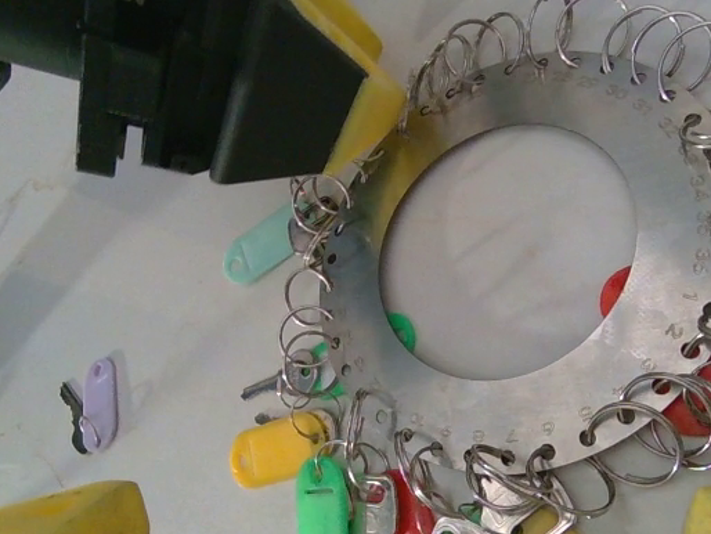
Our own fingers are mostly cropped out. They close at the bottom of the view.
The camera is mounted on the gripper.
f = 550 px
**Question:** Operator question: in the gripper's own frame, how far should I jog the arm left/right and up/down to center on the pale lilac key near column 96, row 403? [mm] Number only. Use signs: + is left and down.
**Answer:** 159, 89

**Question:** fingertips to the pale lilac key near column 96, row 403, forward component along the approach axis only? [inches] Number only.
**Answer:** 6.0

